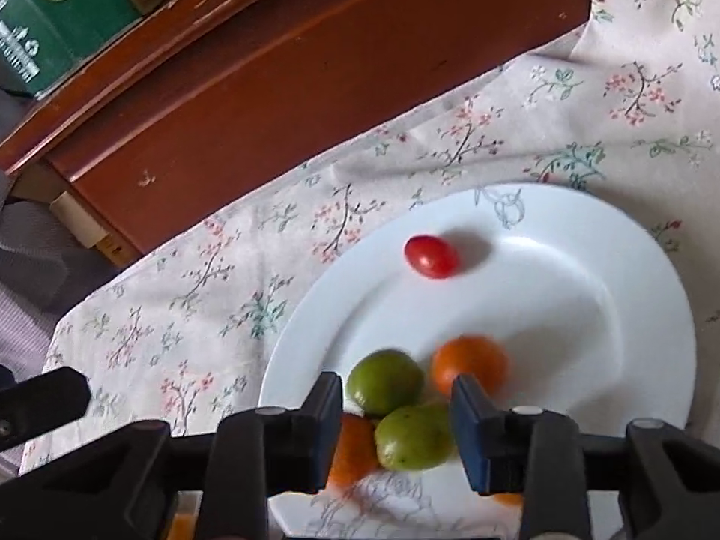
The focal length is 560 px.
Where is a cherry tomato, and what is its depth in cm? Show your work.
Position in the image: (425, 253)
Endpoints: (404, 257), (458, 257)
Size in pixels = 458 - 404 = 54 px
Real size ≈ 2.7 cm
Depth = focal length * real size / size in pixels = 560 * 2.7 / 54 = 28.0 cm
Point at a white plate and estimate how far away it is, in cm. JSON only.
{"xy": [584, 301], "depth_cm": 23.3}
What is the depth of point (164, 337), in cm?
37.5
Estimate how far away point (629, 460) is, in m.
0.08
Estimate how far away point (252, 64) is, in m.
0.34
